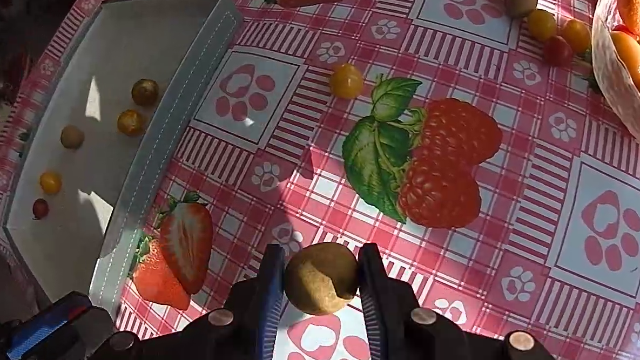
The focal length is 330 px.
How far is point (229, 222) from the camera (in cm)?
20.1
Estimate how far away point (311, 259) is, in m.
0.113
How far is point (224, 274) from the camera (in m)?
0.192
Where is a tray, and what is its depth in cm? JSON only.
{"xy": [173, 37], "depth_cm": 27.0}
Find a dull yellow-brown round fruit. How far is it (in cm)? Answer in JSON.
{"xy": [320, 278], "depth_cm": 10.9}
